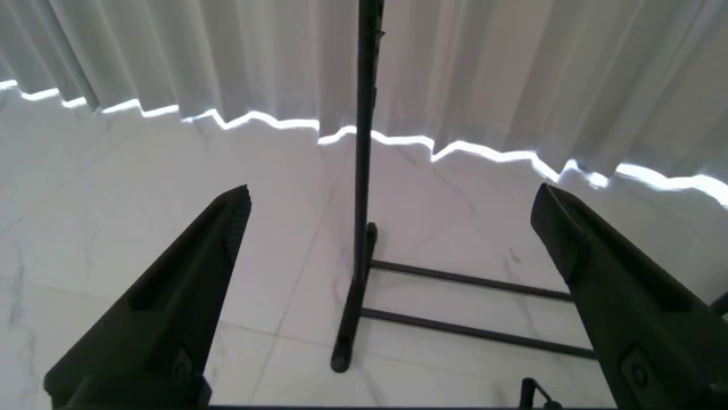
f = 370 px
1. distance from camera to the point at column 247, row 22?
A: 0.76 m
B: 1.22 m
B
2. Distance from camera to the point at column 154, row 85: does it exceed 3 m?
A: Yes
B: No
B
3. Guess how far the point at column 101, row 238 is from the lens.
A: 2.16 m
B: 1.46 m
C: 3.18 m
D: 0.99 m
D
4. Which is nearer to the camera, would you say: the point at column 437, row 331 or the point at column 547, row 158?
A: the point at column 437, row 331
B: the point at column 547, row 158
A
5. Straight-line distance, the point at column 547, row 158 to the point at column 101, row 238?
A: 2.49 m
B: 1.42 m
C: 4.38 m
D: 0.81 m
B
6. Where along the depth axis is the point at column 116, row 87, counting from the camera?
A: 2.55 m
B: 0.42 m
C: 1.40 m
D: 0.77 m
C
